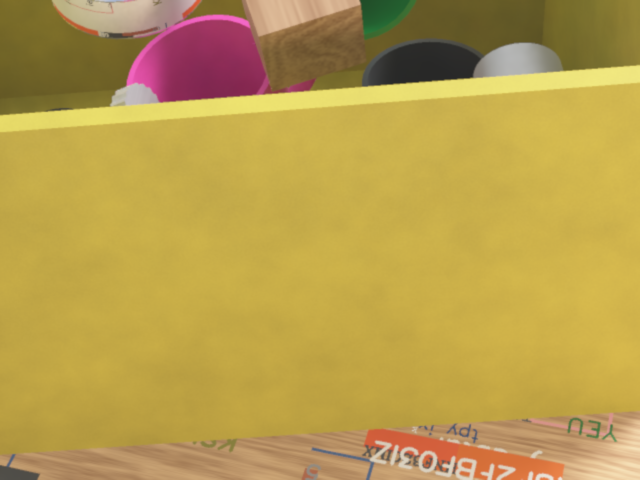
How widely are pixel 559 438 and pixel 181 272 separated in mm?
218

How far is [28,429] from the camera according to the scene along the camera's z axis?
1.995 feet

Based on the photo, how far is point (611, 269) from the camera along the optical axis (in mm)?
532

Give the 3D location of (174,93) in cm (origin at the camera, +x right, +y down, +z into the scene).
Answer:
(-7.9, -7.9, 64.3)

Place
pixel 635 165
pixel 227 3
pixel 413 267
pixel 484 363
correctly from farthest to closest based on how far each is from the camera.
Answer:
1. pixel 227 3
2. pixel 484 363
3. pixel 413 267
4. pixel 635 165

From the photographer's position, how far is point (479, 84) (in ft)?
1.509

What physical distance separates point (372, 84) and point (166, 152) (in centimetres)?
23.0

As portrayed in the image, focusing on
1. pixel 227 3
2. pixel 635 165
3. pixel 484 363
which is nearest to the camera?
pixel 635 165

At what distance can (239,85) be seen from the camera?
0.657 m

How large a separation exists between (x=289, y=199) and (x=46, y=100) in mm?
376

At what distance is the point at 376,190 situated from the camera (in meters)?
0.491

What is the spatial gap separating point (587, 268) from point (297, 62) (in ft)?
0.541

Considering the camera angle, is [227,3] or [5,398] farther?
[227,3]

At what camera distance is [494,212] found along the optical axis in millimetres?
503

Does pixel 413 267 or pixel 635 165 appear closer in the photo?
pixel 635 165

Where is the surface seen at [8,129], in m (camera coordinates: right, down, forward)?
(-0.121, -0.043, 0.463)

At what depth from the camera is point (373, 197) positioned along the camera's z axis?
49.4cm

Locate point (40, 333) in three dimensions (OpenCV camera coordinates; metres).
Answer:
(-0.130, 0.043, 0.552)

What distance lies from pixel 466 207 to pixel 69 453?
0.259 metres

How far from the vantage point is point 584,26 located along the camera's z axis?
65.6 cm

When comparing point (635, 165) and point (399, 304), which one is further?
point (399, 304)

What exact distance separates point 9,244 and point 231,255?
95 millimetres

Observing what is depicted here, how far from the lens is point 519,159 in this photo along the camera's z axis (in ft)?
1.578
